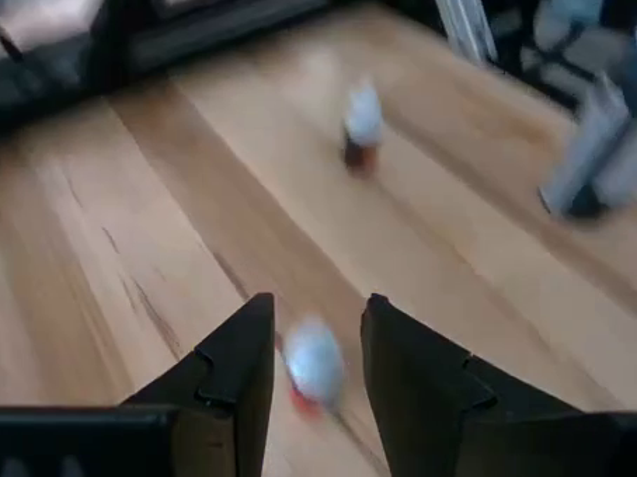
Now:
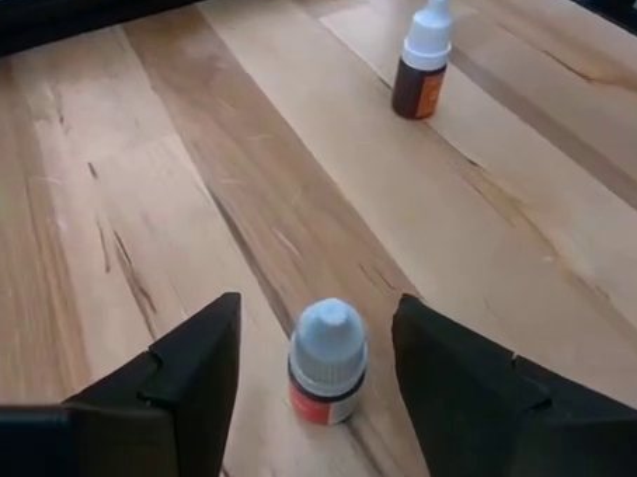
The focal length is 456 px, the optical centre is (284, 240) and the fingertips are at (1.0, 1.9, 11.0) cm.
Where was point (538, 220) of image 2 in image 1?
[462, 251]
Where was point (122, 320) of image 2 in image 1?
[151, 347]
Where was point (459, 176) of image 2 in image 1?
[401, 220]
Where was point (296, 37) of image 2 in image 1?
[258, 103]
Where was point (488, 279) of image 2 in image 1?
[428, 298]
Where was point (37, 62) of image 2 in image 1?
[42, 142]
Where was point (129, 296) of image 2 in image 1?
[154, 330]
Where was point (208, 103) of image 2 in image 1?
[194, 168]
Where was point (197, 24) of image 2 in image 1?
[173, 96]
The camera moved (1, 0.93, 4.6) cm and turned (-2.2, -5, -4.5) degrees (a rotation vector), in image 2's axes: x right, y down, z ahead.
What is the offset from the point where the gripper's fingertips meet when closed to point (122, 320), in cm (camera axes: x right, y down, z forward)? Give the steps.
Match in image 1: (151, 347)
Lens distortion: small
With the camera's turn undone = (151, 347) rotated by (2.2, 5, 4.5) degrees = (187, 318)
Shift in x = 187 - 122 = 65 px
Pixels from centre = 187 - 284 = -97 px
Depth = (focal length * move right - pixels from centre * move ahead) / shift = (456 * 1 - (-97) * 4.6) / 65 = (456 - (-446.2)) / 65 = 902.2 / 65 = 13.9 cm
Right of the camera = (x - centre x) * depth / focal length = (122 - 284) * 13.9 / 456 = -4.9 cm
Down from the camera = (y - centre y) * depth / focal length = (320 - 240) * 13.9 / 456 = 2.4 cm
Offset = (right, down, depth) - fingertips = (-4.9, 2.4, 13.9) - (1.0, 1.9, 11.0) = (-5.9, 0.5, 2.9) cm
Is that point where the fingertips would close? no
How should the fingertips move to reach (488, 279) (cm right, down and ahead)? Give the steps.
Match in image 1: (428, 298)
Lens distortion: small, but the parallax is too slight for a reliable depth
Estimated depth ≈ 14.3 cm
Right of the camera = (x - centre x) * depth / focal length = (488 - 284) * 14.3 / 456 = 6.4 cm
Down from the camera = (y - centre y) * depth / focal length = (279 - 240) * 14.3 / 456 = 1.2 cm
Offset = (right, down, depth) - fingertips = (6.4, 1.2, 14.3) - (1.0, 1.9, 11.0) = (5.4, -0.7, 3.3) cm
Is that point where the fingertips would close? no
